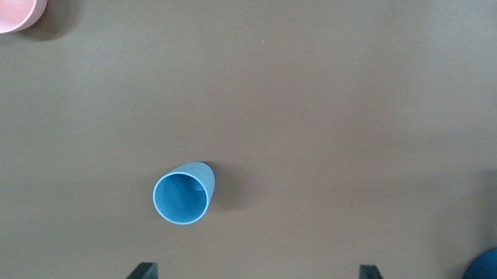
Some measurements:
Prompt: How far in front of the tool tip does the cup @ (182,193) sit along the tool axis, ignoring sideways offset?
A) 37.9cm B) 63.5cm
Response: A

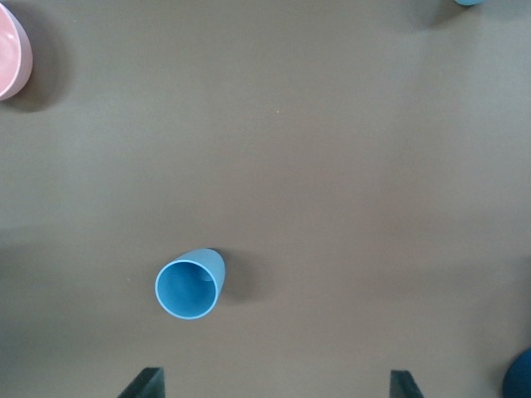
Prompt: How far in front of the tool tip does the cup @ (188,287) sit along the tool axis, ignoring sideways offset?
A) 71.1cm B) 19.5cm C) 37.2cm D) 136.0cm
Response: C

